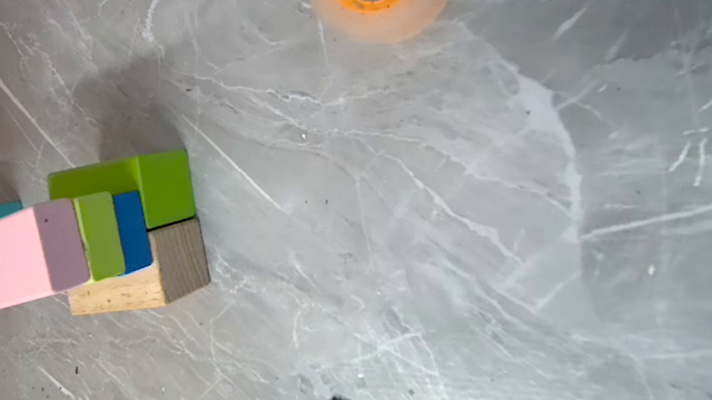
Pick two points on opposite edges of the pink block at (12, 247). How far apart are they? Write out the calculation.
Real span ~ 2.8 cm
Edges: (4, 218), (27, 301)
Apparent span = sqrt((27 - 4)**2 + (301 - 218)**2) = 86 px
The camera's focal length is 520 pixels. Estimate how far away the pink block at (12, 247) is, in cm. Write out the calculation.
Distance from the camera = focal length * real span / apparent span = 520 * 2.8 / 86 = 16.9 cm
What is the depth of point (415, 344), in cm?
19.6
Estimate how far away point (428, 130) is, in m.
0.190
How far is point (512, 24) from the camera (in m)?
0.175
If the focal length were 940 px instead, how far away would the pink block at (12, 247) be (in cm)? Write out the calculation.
Distance from the camera = focal length * real span / apparent span = 940 * 2.8 / 86 = 30.6 cm
